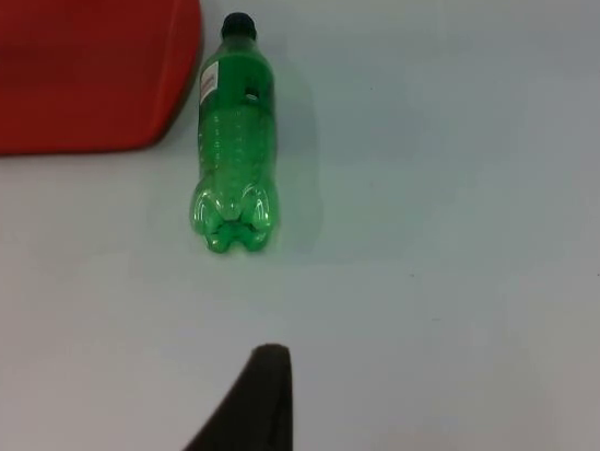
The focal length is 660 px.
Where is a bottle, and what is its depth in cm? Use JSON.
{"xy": [234, 201], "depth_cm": 45.0}
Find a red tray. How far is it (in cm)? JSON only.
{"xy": [83, 56], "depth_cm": 62.5}
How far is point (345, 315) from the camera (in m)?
0.445
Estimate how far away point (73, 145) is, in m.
0.549
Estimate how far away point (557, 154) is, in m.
0.531
